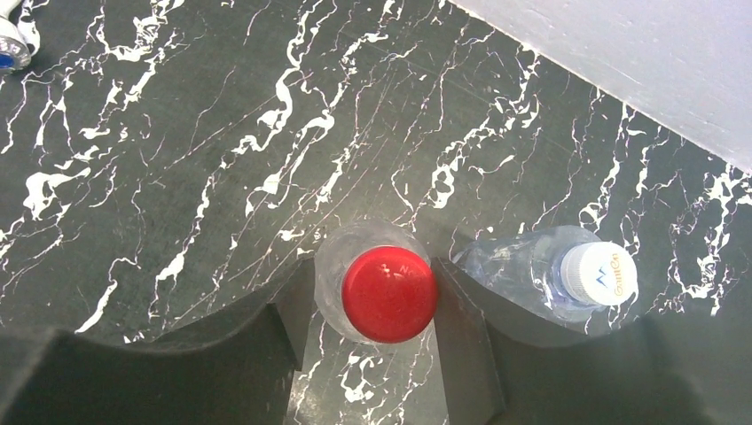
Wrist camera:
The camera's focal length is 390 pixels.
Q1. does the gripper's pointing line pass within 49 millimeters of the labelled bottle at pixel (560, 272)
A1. No

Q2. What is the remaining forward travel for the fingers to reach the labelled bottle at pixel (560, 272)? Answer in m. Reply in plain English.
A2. To be level with the labelled bottle at pixel (560, 272), the gripper must still advance 0.024 meters.

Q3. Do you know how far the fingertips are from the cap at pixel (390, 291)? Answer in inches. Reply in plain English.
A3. From the fingertips, the distance to the cap at pixel (390, 291) comes to 0.7 inches.

